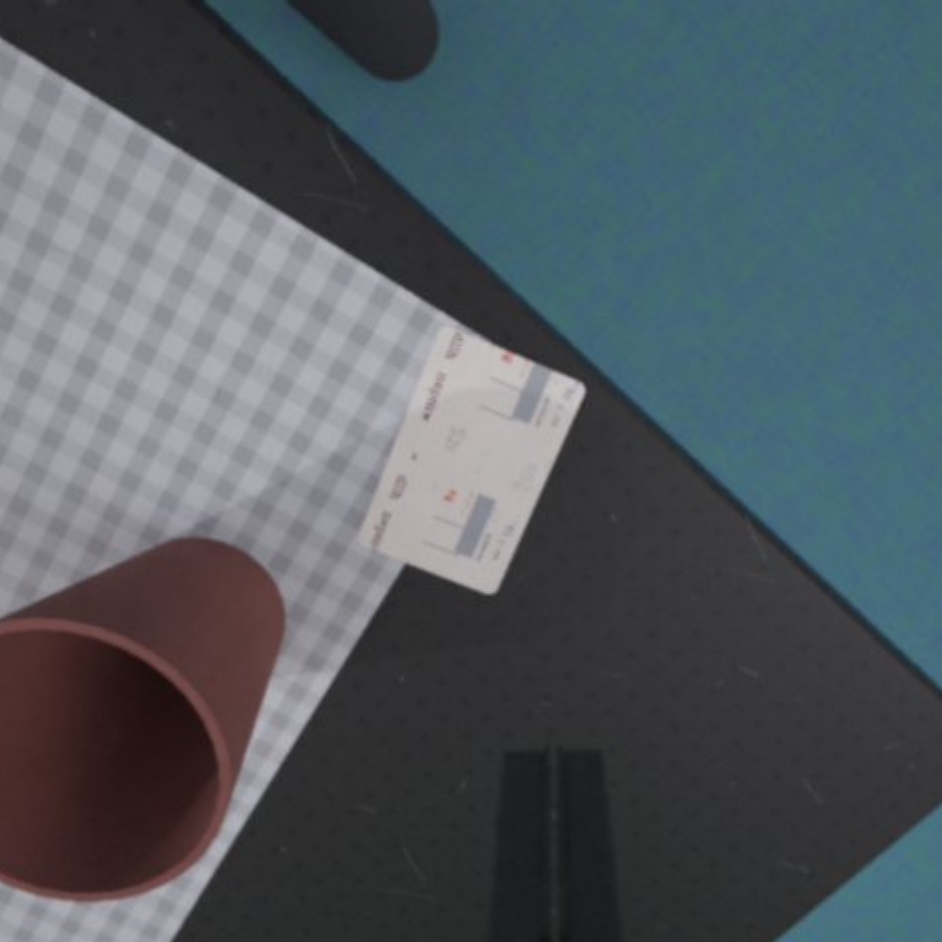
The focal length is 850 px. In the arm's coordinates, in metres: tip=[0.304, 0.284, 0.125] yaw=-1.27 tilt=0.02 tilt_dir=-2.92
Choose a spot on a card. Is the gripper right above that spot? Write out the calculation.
Card: pixel (471, 461)
Spot straight below the gripper: (550, 416)
Error right in the picture ≈ -0.029 m
Error up in the picture ≈ -0.015 m
Picture right, in the arm's axes = (cos(yaw), sin(yaw)) = (cos(-1.27), sin(-1.27)) = (0.296, -0.955)
Picture up, in the arm's axes = (-sin(yaw), cos(yaw)) = (0.955, 0.296)
Move = error right * picture right + error up * picture up = -0.029 * (0.296, -0.955) + (-0.015) * (0.955, 0.296) = (-0.023, 0.023) m
Goal = tip + move = (0.304, 0.284) + (-0.023, 0.023) = (0.281, 0.307) m
Length of the move = sqrt((-0.023)^2 + 0.023^2) = 0.033 m
Lined up (within 0.02 m)? 0.033 >= 0.02, so no
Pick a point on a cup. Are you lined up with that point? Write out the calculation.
Cup: pixel (100, 727)
Spot straight below the gripper: (550, 416)
Error right in the picture ≈ -0.153 m
Error up in the picture ≈ -0.097 m
Picture right, in the arm's axes = (cos(yaw), sin(yaw)) = (cos(-1.27), sin(-1.27)) = (0.296, -0.955)
Picture up, in the arm's axes = (-sin(yaw), cos(yaw)) = (0.955, 0.296)
Move = error right * picture right + error up * picture up = -0.153 * (0.296, -0.955) + (-0.097) * (0.955, 0.296) = (-0.138, 0.117) m
Goal = tip + move = (0.304, 0.284) + (-0.138, 0.117) = (0.166, 0.401) m
Length of the move = sqrt((-0.138)^2 + 0.117^2) = 0.181 m
Lined up (within 0.02 m)? 0.181 >= 0.02, so no
